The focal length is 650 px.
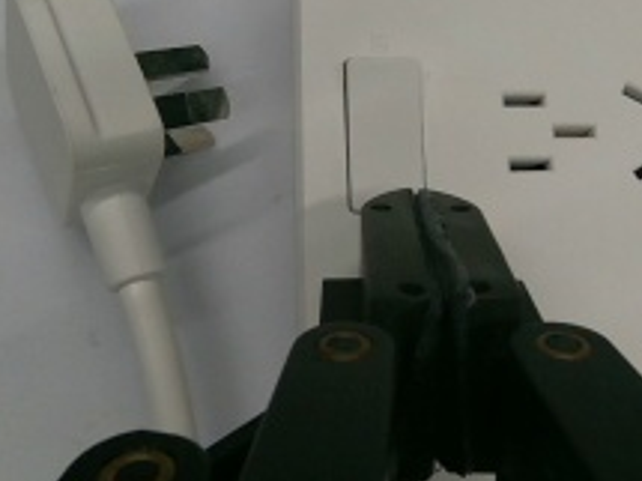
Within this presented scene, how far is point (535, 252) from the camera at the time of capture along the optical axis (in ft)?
0.371

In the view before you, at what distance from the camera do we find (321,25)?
4.85 inches

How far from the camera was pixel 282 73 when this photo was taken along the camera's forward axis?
5.79 inches

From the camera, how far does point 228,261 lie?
138mm

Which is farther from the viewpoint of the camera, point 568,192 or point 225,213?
point 225,213

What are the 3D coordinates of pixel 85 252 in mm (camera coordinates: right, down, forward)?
(-49, 2, 138)

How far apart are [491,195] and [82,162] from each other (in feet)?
0.229

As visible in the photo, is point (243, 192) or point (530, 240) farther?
point (243, 192)

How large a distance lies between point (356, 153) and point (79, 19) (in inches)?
2.06

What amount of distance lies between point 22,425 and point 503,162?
4.14 inches

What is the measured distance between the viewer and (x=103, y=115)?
0.109 m

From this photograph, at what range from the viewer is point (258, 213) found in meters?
0.140

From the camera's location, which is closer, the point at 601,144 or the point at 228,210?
the point at 601,144

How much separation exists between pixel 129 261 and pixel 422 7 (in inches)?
2.84

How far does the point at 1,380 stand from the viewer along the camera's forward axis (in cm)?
13.2

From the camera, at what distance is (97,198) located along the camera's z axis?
116 mm

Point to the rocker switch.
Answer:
(383,132)

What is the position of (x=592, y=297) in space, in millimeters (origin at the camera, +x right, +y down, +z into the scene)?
(48, 10, 111)

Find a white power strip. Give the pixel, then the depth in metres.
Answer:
[544, 183], 0.116 metres
